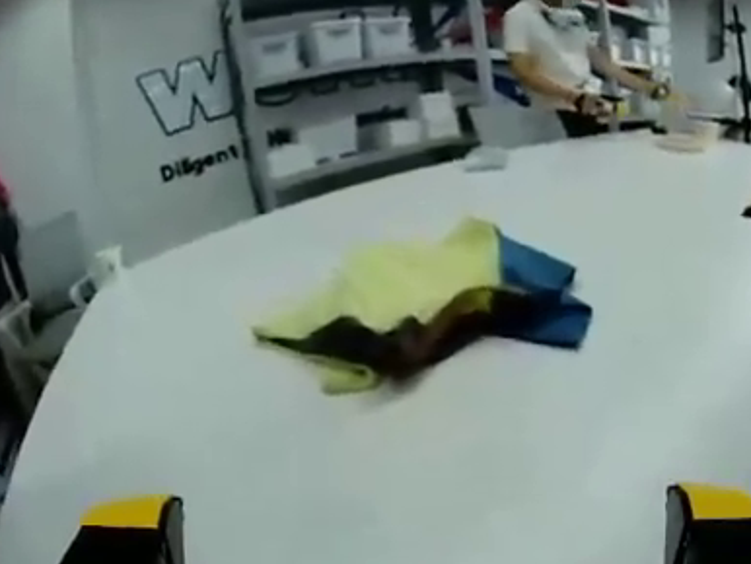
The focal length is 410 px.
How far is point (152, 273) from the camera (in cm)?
75.2
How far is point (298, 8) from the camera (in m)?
2.064
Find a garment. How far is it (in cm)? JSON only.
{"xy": [358, 325], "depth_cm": 33.7}
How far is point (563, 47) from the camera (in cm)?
144.1
